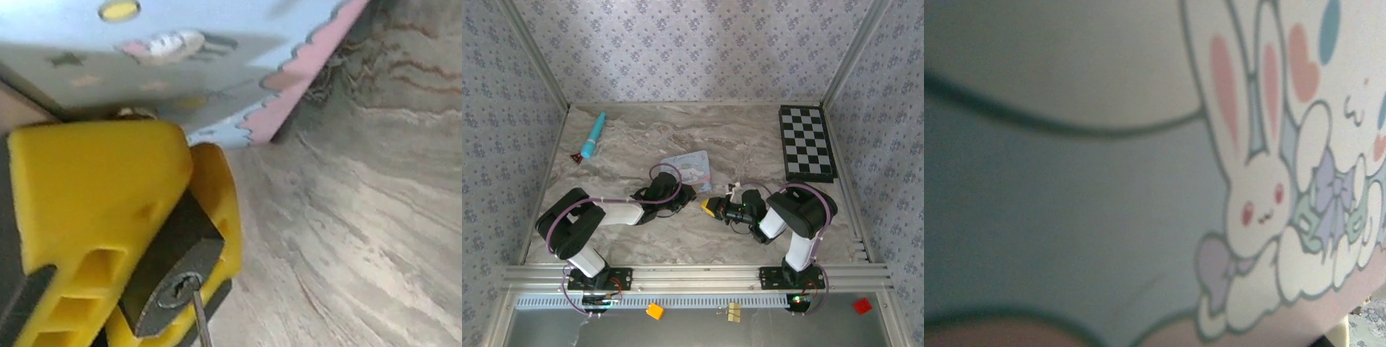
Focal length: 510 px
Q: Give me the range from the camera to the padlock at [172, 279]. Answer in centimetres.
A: 11.1 cm
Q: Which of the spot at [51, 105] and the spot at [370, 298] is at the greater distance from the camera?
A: The spot at [370, 298]
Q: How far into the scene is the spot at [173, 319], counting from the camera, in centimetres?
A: 12.3 cm
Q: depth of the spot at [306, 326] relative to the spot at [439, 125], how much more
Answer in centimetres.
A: 8.4 cm
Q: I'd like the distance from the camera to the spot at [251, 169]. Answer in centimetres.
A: 24.0 cm
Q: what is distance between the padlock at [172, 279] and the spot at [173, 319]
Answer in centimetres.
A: 1.8 cm
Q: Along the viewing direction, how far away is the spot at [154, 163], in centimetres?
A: 10.6 cm
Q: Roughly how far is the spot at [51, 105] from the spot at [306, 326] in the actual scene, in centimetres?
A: 13.1 cm
